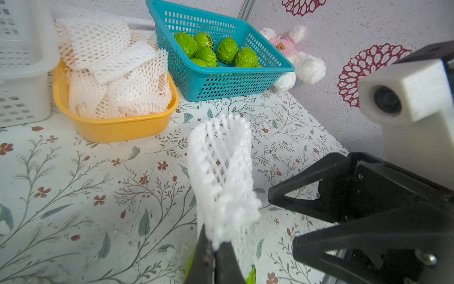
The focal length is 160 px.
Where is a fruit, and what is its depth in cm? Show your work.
Position in the image: (227, 48)
Edges: (218, 46), (235, 55)
Apparent size = √((235 - 218)² + (55 - 46)²) = 19 px
Physical size ≈ 6.1 cm
Distance from the camera = focal length · physical size / apparent size = 160 · 6.1 / 19 = 51.4 cm
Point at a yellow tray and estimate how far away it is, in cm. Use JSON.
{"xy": [109, 130], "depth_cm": 22.4}
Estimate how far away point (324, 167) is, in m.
0.142
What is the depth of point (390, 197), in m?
0.118
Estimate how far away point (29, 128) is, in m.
0.224
